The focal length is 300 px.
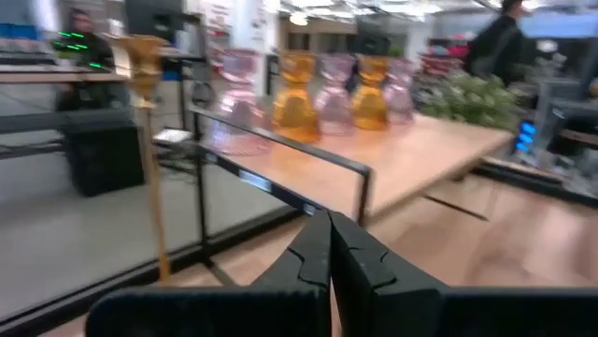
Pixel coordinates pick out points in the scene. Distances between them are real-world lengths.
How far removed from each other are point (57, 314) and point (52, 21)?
9.464ft

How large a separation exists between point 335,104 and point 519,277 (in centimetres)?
27.7

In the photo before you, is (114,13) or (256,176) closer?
(256,176)

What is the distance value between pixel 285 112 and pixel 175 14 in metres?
2.843

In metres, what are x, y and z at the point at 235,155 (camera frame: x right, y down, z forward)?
(-0.059, -0.014, 0.271)

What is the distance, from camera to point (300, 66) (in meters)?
0.310

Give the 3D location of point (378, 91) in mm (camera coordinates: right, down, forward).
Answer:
(109, -113, 428)

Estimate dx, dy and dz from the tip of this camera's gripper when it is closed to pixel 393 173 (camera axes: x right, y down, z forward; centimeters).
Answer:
(7.1, -1.7, 15.5)

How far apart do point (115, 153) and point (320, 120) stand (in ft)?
7.073

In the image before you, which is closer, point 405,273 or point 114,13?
point 405,273

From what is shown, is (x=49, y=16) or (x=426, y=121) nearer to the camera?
(x=426, y=121)

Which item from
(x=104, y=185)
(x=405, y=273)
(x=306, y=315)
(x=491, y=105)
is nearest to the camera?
(x=306, y=315)

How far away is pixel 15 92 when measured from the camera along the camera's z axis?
2.162 m

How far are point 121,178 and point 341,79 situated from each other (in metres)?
2.222

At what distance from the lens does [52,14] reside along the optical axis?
2247 millimetres

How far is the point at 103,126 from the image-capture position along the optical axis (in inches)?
78.55

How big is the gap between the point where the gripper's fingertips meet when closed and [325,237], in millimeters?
27

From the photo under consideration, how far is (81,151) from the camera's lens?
1929 mm

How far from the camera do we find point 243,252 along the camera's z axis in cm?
35.4

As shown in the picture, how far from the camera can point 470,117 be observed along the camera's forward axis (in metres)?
0.588

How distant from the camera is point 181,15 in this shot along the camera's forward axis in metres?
2.634

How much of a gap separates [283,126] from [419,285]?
290 millimetres

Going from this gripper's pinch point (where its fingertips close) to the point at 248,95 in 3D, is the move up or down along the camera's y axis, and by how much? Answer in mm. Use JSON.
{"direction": "up", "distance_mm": 87}

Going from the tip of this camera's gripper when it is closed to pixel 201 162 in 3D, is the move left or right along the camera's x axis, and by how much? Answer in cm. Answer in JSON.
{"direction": "left", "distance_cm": 11.0}

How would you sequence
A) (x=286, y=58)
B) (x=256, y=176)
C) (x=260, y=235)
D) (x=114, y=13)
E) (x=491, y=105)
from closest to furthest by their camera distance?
1. (x=256, y=176)
2. (x=286, y=58)
3. (x=260, y=235)
4. (x=491, y=105)
5. (x=114, y=13)

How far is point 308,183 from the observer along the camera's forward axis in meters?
0.225

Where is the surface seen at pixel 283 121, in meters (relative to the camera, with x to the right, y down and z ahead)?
(-0.020, -0.055, 0.333)
